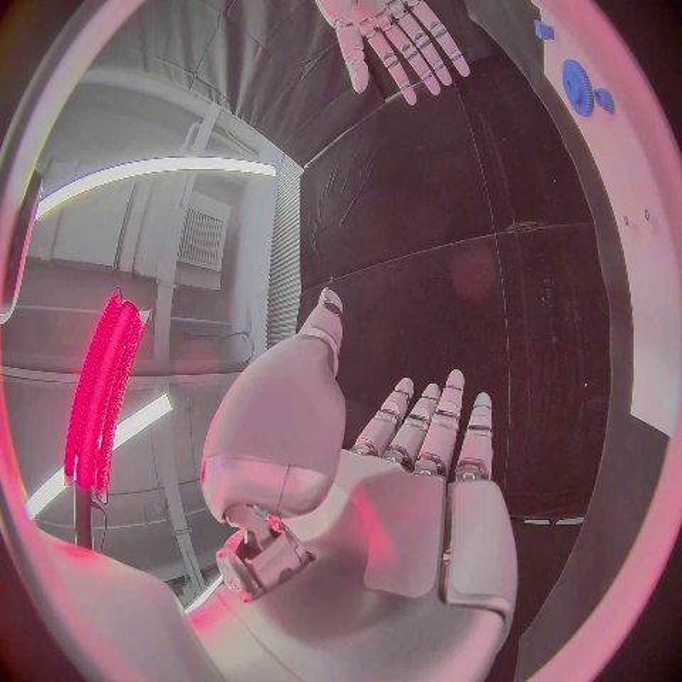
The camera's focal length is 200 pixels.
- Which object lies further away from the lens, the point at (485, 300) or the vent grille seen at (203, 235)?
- The vent grille seen at (203, 235).
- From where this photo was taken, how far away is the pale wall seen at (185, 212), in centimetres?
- 131.5 cm.
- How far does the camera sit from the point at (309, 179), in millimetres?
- 1138 mm.
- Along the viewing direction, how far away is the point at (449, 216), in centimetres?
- 58.5 cm.
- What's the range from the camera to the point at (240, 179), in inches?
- 73.8 in.
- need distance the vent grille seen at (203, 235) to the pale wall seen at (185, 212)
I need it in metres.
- 0.311 m.
